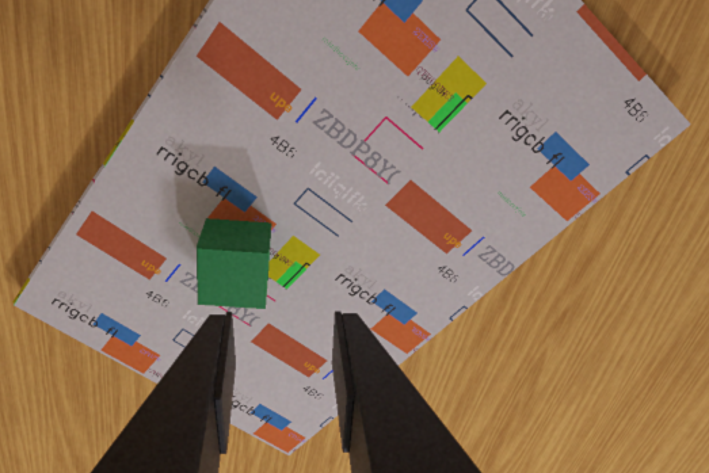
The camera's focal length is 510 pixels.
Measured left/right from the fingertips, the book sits 0.9 inches right.
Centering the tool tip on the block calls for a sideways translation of 0.6 inches left.
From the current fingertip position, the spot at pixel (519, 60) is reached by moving 2.7 inches right, 2.0 inches up and 2.4 inches forward.
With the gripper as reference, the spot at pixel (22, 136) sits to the left.
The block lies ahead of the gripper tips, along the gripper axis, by 1.6 inches.
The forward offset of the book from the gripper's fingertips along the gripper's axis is 2.4 inches.
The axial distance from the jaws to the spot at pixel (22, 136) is 2.9 inches.
